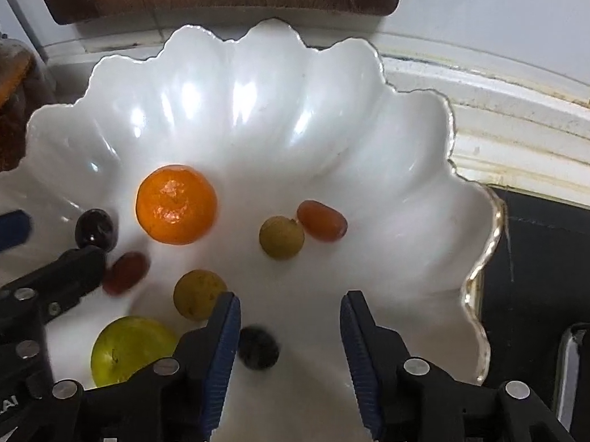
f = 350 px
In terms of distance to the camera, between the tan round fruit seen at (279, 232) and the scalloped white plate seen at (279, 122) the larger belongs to the scalloped white plate.
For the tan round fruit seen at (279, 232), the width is 2.3 cm.
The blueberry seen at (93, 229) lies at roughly 18.9 cm from the camera.
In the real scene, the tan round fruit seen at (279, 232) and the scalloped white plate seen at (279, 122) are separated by 8.5 cm, point to point.
